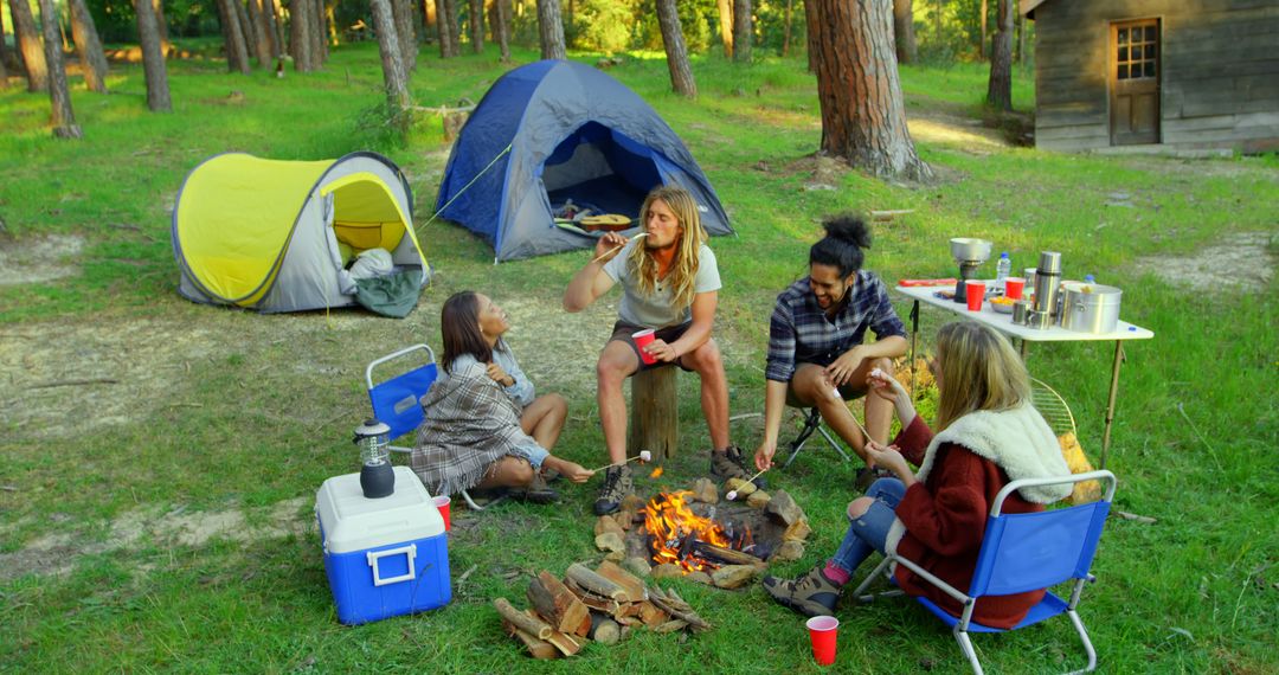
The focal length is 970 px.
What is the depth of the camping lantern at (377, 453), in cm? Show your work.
Endpoints: (369, 419), (379, 498)
Real span ≈ 26.4 cm
Span in the image = √((379 - 369)² + (498 - 419)²) = 80 px
Depth = focal length · real span / span in the image = 970 · 26.4 / 80 = 320.1 cm
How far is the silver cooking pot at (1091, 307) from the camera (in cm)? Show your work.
Endpoints: (1061, 309), (1120, 309)
Real span ≈ 23.4 cm
Span in the image = 1120 - 1061 = 59 px
Depth = focal length · real span / span in the image = 970 · 23.4 / 59 = 384.7 cm
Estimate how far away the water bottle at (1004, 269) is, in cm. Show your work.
Endpoints: (1004, 251), (1001, 292)
Real span ≈ 19.3 cm
Span in the image = √((1004 - 1001)² + (292 - 251)²) = 41 px
Depth = focal length · real span / span in the image = 970 · 19.3 / 41 = 456.6 cm
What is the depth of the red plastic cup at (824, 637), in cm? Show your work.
Endpoints: (822, 615), (822, 666)
Real span ≈ 15.0 cm
Span in the image = 666 - 615 = 51 px
Depth = focal length · real span / span in the image = 970 · 15.0 / 51 = 285.3 cm
